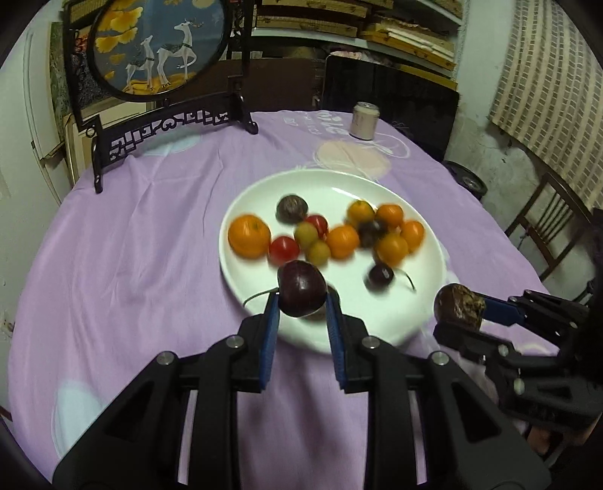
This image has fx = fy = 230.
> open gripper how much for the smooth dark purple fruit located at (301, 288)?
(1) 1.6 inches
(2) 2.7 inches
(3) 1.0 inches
3
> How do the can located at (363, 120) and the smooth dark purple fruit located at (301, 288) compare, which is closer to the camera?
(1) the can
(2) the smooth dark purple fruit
2
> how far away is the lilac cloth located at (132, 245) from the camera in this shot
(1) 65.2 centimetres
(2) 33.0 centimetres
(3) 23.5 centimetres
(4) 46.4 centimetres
3
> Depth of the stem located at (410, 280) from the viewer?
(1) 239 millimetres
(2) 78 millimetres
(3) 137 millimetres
1
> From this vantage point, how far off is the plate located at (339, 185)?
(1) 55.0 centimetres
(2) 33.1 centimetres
2
